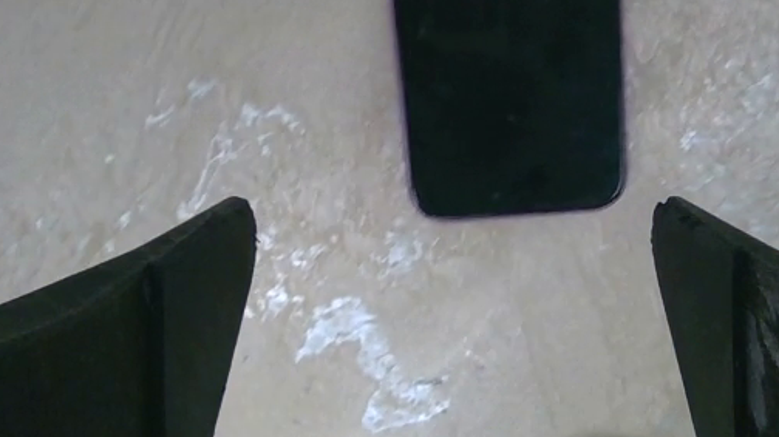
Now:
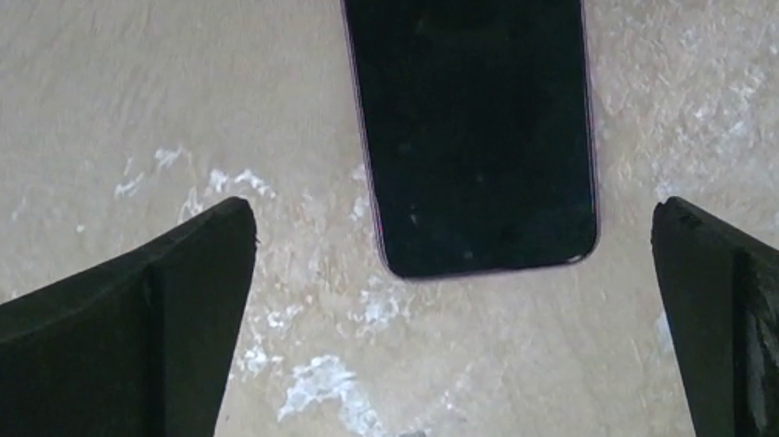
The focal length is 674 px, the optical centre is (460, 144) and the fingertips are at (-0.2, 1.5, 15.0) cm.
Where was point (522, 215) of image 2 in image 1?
[550, 158]
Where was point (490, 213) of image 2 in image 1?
[519, 155]
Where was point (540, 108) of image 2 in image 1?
[573, 52]
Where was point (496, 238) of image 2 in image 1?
[524, 180]
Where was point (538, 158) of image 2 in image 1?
[569, 102]
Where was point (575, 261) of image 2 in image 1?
[600, 209]
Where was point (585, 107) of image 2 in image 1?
[617, 53]
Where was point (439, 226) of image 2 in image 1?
[468, 167]
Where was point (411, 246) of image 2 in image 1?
[439, 187]
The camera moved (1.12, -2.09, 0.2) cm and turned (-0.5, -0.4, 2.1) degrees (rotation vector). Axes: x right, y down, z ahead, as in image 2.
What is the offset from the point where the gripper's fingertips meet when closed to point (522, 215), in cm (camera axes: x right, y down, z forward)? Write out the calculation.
Match in image 1: (550, 158)
Lens distortion: small
Without the rotation = (550, 158) rotated by (0.5, 0.4, -2.1) degrees = (555, 149)
Disparity in y = 149 - 215 = -66 px
Pixels from centre = 149 - 144 = 5 px
Depth = (focal length * move down - pixels from centre * move ahead) / disparity = (674 * (-2.09) - 5 * 0.2) / (-66) = (-1408.66 - 1) / (-66) = -1409.66 / (-66) = 21.4 cm
Right of the camera = (x - centre x) * depth / focal length = (522 - 460) * 21.4 / 674 = 2.0 cm
Down from the camera = (y - centre y) * depth / focal length = (215 - 144) * 21.4 / 674 = 2.3 cm
From the fingertips = (right, down, depth) - fingertips = (2.0, 2.3, 21.4) - (-0.2, 1.5, 15.0) = (2.2, 0.8, 6.4) cm
Would closing now pinch that exact spot? no
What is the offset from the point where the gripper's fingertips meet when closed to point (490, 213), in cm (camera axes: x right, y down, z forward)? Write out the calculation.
Match in image 1: (519, 155)
Lens distortion: small
Without the rotation = (519, 155) rotated by (0.5, 0.4, -2.1) degrees = (524, 147)
Disparity in y = 147 - 213 = -66 px
Pixels from centre = 147 - 144 = 3 px
Depth = (focal length * move down - pixels from centre * move ahead) / disparity = (674 * (-2.09) - 3 * 0.2) / (-66) = (-1408.66 - 0.6) / (-66) = -1409.26 / (-66) = 21.4 cm
Right of the camera = (x - centre x) * depth / focal length = (490 - 460) * 21.4 / 674 = 1.0 cm
Down from the camera = (y - centre y) * depth / focal length = (213 - 144) * 21.4 / 674 = 2.2 cm
From the fingertips = (right, down, depth) - fingertips = (1.0, 2.2, 21.4) - (-0.2, 1.5, 15.0) = (1.2, 0.7, 6.4) cm
Would closing now pinch that exact spot? no
